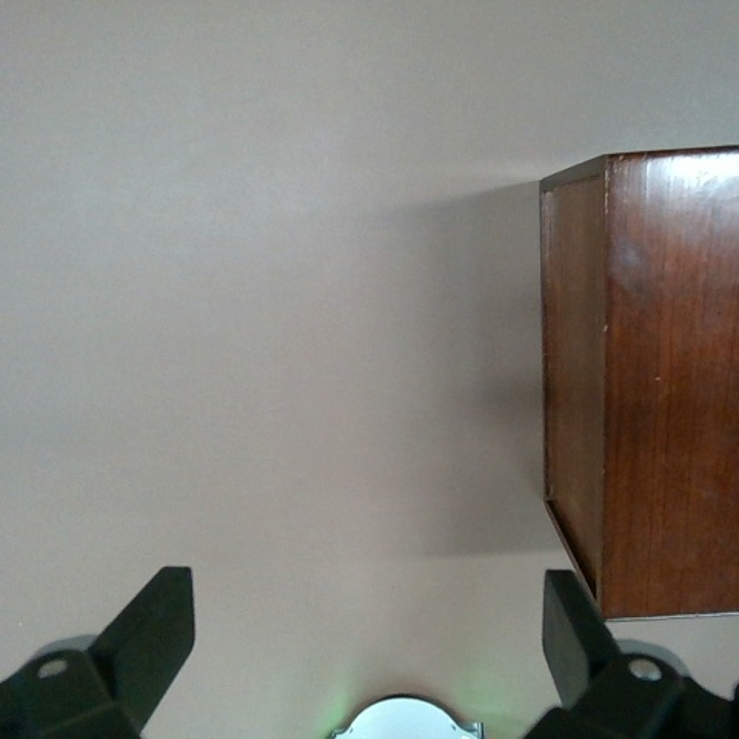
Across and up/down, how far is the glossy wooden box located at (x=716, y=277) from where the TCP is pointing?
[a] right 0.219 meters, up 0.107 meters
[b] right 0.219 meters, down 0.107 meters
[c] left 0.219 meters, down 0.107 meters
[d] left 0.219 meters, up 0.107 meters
a
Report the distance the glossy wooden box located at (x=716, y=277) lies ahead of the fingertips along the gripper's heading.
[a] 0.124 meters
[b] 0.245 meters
b
